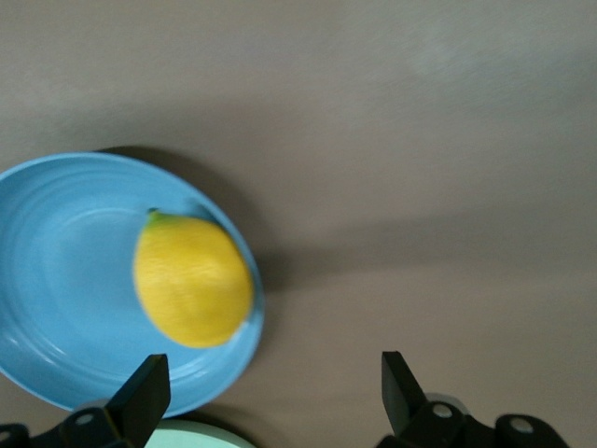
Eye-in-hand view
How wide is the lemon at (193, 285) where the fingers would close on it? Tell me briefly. Approximately 7.0 cm.
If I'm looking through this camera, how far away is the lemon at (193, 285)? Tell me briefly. Somewhere near 20.4 cm.
